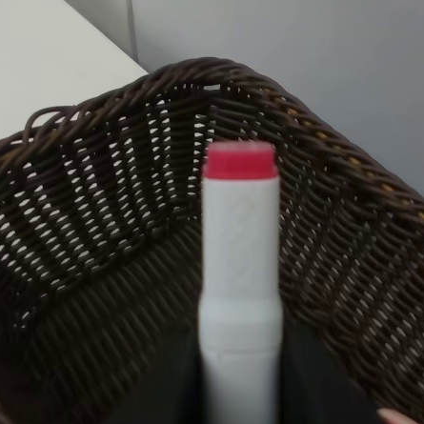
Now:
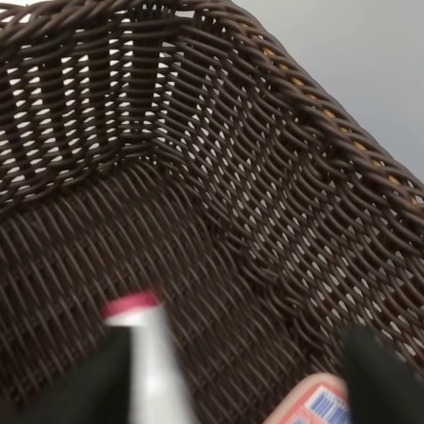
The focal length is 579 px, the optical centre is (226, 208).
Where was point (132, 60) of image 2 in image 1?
[171, 135]
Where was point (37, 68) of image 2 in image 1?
[89, 156]
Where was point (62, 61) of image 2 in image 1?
[110, 147]
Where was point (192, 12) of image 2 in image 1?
[219, 85]
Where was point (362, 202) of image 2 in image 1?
[397, 240]
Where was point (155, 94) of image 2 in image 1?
[195, 160]
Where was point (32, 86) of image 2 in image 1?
[87, 172]
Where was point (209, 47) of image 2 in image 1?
[237, 113]
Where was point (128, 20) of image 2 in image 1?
[163, 102]
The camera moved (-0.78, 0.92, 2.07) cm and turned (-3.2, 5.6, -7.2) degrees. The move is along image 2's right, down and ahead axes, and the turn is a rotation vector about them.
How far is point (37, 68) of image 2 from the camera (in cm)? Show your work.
In image 1: (89, 156)
Lens distortion: small
With the camera's turn undone = (89, 156) rotated by (3.2, -5.6, 7.2) degrees = (37, 100)
Disparity in y = 100 - 68 = 32 px
Pixels from centre = 100 - 208 = -108 px
Depth = (focal length * move down - pixels from centre * move ahead) / disparity = (579 * 0.92 - (-108) * 2.07) / 32 = (532.68 - (-223.56)) / 32 = 756.24 / 32 = 23.6 cm
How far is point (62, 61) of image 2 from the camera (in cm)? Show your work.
In image 1: (110, 147)
Lens distortion: small
With the camera's turn undone = (110, 147) rotated by (3.2, -5.6, 7.2) degrees = (60, 94)
Disparity in y = 94 - 61 = 33 px
Pixels from centre = 94 - 208 = -114 px
Depth = (focal length * move down - pixels from centre * move ahead) / disparity = (579 * 0.92 - (-114) * 2.07) / 33 = (532.68 - (-235.98)) / 33 = 768.66 / 33 = 23.3 cm
